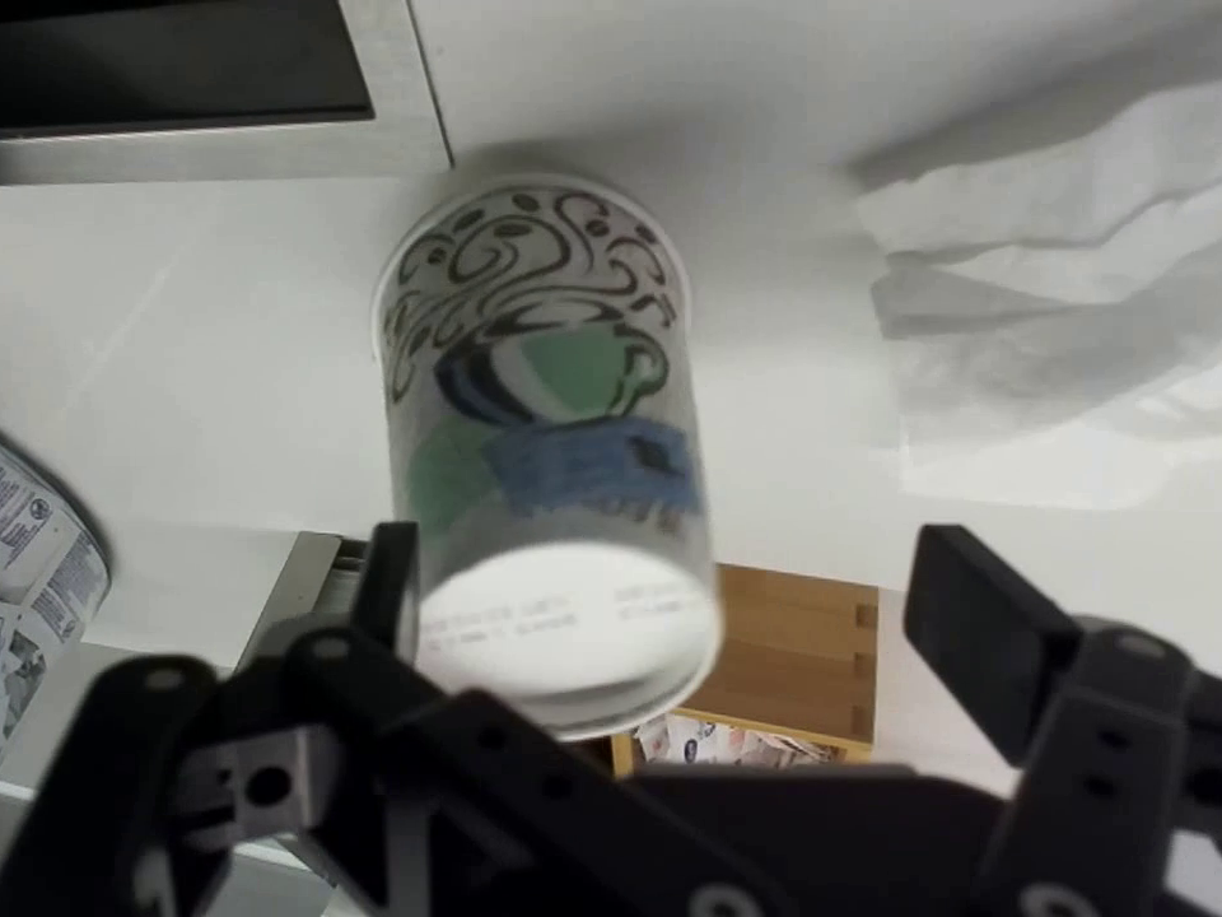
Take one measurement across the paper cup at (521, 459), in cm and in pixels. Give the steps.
Physical size: about 6.5 cm
Edge pixels: (394, 473), (696, 442)
Size in the image = sqrt((696 - 394)^2 + (473 - 442)^2) = 304 px
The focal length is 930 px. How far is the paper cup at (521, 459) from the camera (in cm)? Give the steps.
Distance = focal length * physical size / size in the image = 930 * 6.5 / 304 = 19.9 cm
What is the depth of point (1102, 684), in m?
0.11
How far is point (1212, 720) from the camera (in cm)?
11.1
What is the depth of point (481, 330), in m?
0.20
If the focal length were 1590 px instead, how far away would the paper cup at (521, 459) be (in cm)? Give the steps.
Distance = focal length * physical size / size in the image = 1590 * 6.5 / 304 = 34.0 cm
